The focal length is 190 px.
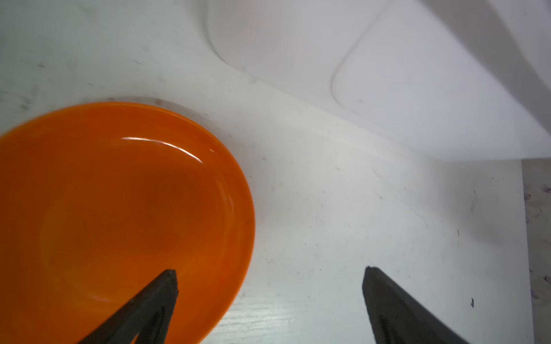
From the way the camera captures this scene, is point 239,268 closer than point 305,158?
Yes

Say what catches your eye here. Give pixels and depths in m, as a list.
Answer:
- orange plate (120, 208): 0.125 m

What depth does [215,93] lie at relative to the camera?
0.522 ft

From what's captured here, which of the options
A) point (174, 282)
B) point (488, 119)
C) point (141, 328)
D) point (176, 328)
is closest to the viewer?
point (141, 328)

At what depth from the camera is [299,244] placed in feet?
0.599

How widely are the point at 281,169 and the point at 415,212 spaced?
22.0cm

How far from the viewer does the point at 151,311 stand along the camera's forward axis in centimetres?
7.5

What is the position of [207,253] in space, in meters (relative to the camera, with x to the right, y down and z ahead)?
(-0.049, 0.059, 0.145)

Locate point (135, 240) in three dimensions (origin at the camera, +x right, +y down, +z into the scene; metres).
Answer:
(-0.090, 0.044, 0.127)

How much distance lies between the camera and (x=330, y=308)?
192 millimetres

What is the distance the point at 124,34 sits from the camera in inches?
5.30

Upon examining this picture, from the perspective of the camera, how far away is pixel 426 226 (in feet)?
0.917

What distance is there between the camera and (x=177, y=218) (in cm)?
13.9

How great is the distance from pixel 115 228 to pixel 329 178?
18.3 centimetres

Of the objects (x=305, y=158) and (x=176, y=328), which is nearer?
(x=176, y=328)

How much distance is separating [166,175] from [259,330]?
0.139 meters

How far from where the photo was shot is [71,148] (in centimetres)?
11.0
